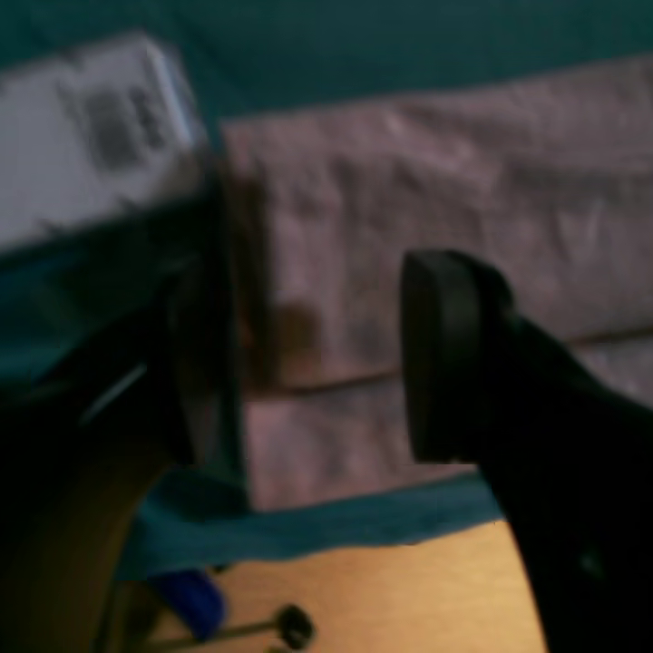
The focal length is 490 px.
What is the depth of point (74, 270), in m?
0.16
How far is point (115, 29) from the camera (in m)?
0.15
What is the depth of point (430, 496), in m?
0.17
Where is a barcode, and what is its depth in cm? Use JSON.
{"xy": [105, 112], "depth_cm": 14.2}
